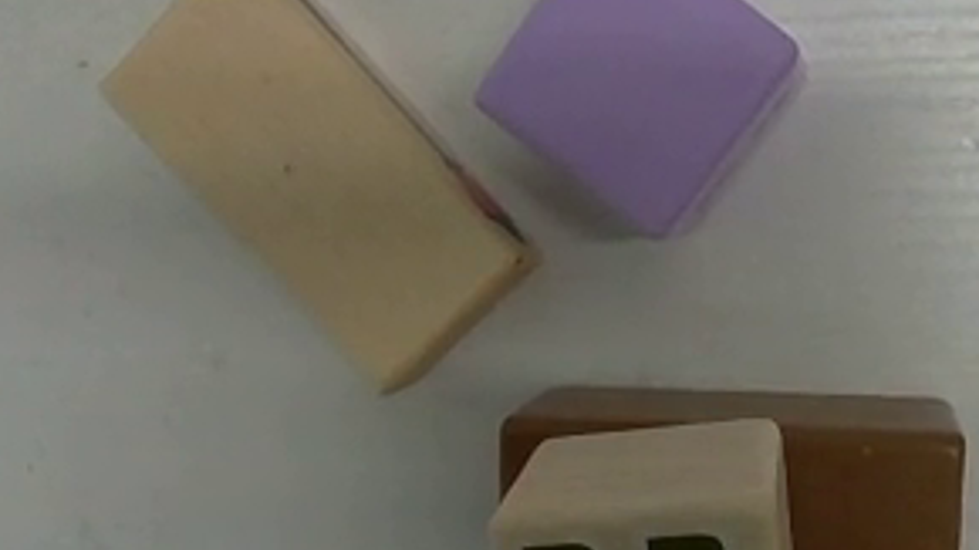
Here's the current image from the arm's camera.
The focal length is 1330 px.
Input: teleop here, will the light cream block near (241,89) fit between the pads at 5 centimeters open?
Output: Yep.
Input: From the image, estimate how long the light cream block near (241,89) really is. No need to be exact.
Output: About 6 centimeters.
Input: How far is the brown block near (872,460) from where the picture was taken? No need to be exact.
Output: About 17 centimeters.
